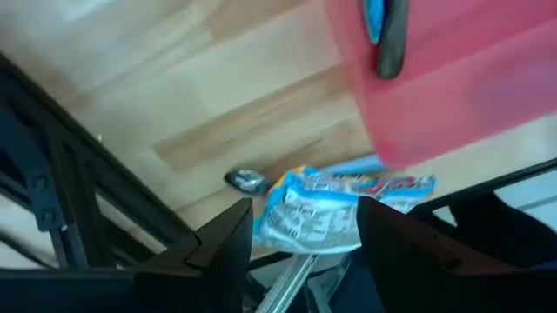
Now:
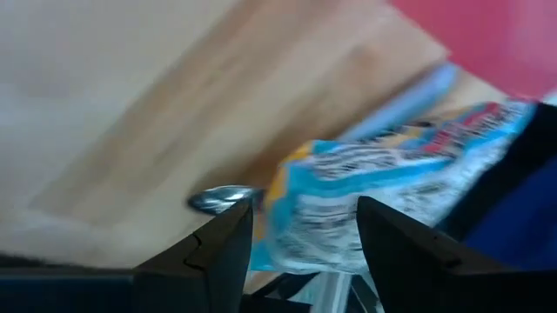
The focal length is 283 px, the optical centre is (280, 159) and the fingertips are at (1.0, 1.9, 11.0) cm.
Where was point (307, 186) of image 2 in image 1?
[295, 187]
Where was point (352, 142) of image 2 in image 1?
[329, 173]
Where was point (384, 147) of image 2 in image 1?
[344, 182]
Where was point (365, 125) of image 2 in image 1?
[338, 165]
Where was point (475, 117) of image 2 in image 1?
[400, 181]
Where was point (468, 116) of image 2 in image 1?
[397, 180]
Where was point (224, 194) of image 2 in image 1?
[248, 177]
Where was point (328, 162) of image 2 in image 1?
[310, 179]
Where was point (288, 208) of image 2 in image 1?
[281, 195]
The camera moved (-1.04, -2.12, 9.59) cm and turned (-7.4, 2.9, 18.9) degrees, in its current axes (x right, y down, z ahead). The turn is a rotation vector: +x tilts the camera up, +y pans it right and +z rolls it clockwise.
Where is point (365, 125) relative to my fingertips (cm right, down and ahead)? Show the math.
Same point in image 1: (338, 165)
Lens distortion: small
With the camera's turn undone = (338, 165) rotated by (7.4, -2.9, -18.9) degrees = (317, 112)
Shift in x = 317 - 365 = -48 px
Pixels from centre = 317 - 280 = 37 px
Depth = (focal length * move right - pixels from centre * move ahead) / shift = (283 * (-1.04) - 37 * 9.59) / (-48) = (-294.32 - 354.83) / (-48) = -649.15 / (-48) = 13.5 cm
Right of the camera = (x - centre x) * depth / focal length = (365 - 280) * 13.5 / 283 = 4.1 cm
Down from the camera = (y - centre y) * depth / focal length = (125 - 159) * 13.5 / 283 = -1.6 cm
From the fingertips = (right, down, depth) - fingertips = (4.1, -1.6, 13.5) - (1.0, 1.9, 11.0) = (3.1, -3.5, 2.5) cm
Between the fingers? no
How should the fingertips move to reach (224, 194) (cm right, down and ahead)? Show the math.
Same point in image 1: (248, 177)
Lens distortion: small
With the camera's turn undone = (248, 177) rotated by (7.4, -2.9, -18.9) degrees = (235, 153)
Shift in y = 153 - 194 = -41 px
Pixels from centre = 153 - 159 = -6 px
Depth = (focal length * move down - pixels from centre * move ahead) / shift = (283 * (-2.12) - (-6) * 9.59) / (-41) = (-599.96 - (-57.54)) / (-41) = -542.42 / (-41) = 13.2 cm
Right of the camera = (x - centre x) * depth / focal length = (224 - 280) * 13.2 / 283 = -2.6 cm
Down from the camera = (y - centre y) * depth / focal length = (194 - 159) * 13.2 / 283 = 1.6 cm
From the fingertips = (right, down, depth) - fingertips = (-2.6, 1.6, 13.2) - (1.0, 1.9, 11.0) = (-3.6, -0.3, 2.2) cm
Between the fingers? no
